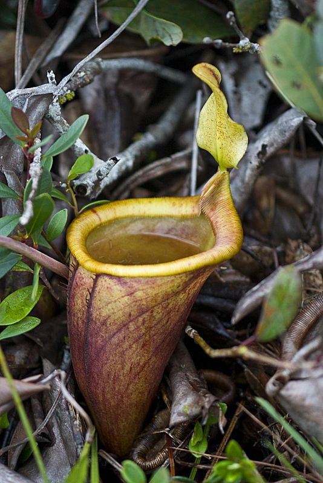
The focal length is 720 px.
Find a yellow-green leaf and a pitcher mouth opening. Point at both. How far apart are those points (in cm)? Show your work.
Yellow-green leaf: at (219, 122), depth ≈ 34.7 cm
Pitcher mouth opening: at (146, 211), depth ≈ 37.7 cm
Gap across the image ≈ 5.5 cm
Depth gap = 37.7 − 34.7 = 3.0 cm
Distance = √(gap across the image² + depth gap²) = √(5.5² + 3.0²) = 6.3 cm
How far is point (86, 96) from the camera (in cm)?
48.1
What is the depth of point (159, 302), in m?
0.327
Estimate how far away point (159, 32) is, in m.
0.420
